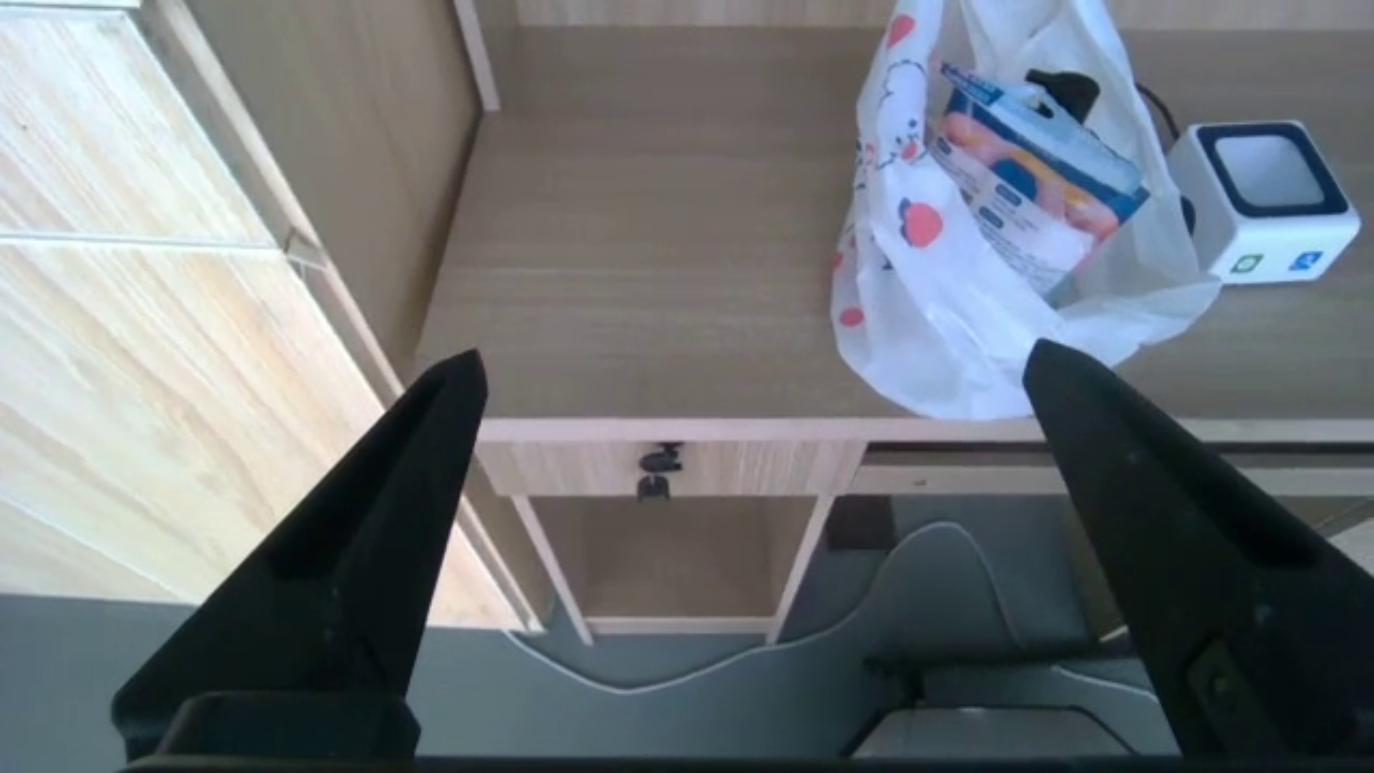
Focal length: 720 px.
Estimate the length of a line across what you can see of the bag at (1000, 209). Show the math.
Actual size ~ 24.0 cm
Opposite edges: (851, 209), (1179, 209)
Size in pixels = 1179 - 851 = 328 px
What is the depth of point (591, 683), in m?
1.067
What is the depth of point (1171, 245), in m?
0.510
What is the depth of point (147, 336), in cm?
47.7
